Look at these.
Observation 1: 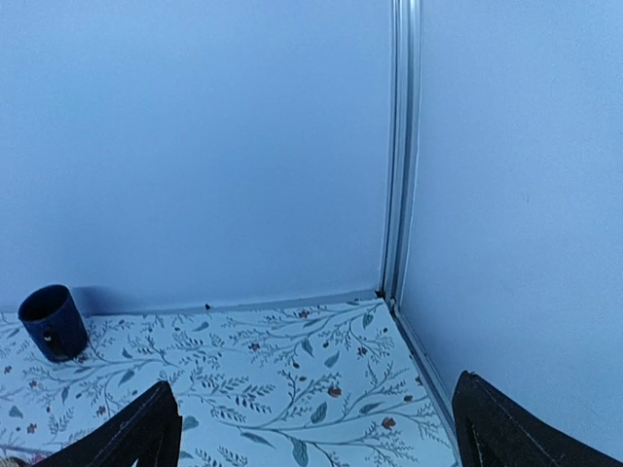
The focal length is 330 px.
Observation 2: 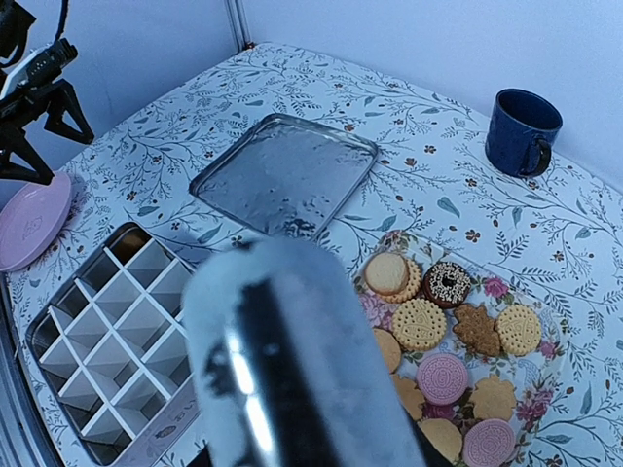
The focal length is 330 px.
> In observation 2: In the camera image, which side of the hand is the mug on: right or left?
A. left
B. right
B
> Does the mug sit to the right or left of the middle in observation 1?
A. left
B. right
A
